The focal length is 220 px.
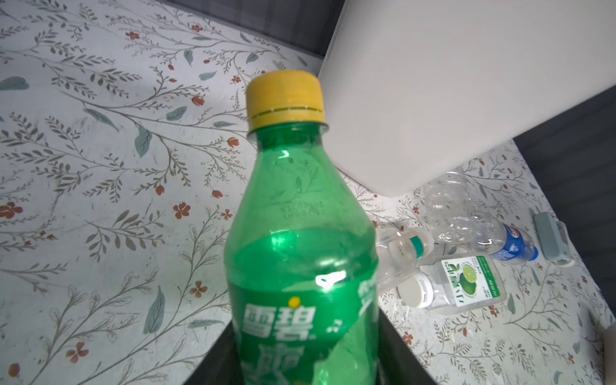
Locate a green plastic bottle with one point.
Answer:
[300, 233]

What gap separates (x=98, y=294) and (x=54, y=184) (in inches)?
4.24

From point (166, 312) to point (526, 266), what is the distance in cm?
59.0

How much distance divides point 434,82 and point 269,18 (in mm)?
378

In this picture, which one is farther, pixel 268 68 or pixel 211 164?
pixel 268 68

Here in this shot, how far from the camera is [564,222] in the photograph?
564 mm

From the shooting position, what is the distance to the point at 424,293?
0.253m

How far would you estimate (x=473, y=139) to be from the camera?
0.690ft

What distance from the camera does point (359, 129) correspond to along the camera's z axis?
25.4 cm

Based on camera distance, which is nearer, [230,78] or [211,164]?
[211,164]

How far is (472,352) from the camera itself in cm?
29.2

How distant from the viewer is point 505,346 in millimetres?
316

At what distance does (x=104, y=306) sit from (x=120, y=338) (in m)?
0.028

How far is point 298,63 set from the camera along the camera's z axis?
0.412 metres

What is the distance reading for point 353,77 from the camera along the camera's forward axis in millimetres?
214

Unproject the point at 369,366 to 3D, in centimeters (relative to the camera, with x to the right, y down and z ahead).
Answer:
(1.9, 5.2, 6.9)

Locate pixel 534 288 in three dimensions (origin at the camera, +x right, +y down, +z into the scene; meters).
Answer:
(0.411, 0.164, 0.393)

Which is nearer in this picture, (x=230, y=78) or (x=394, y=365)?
(x=394, y=365)
